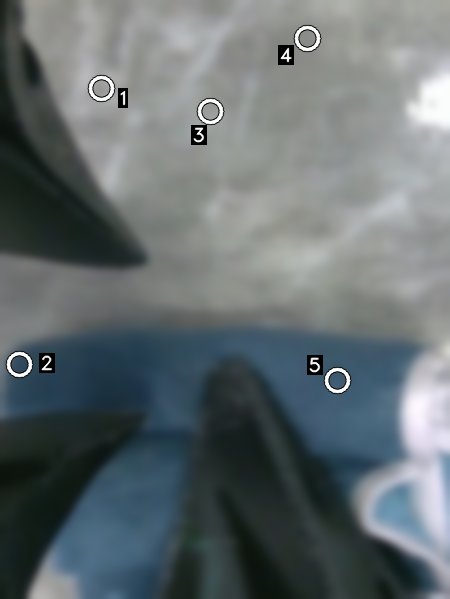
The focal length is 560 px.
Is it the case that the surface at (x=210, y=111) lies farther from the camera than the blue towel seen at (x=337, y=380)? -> Yes.
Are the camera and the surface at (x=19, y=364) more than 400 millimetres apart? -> No.
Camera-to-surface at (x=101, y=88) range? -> 183 millimetres.
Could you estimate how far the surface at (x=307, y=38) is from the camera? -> 167 millimetres.
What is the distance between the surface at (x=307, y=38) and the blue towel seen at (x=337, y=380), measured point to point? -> 97 millimetres.
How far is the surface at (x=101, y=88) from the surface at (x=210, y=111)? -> 37 millimetres.
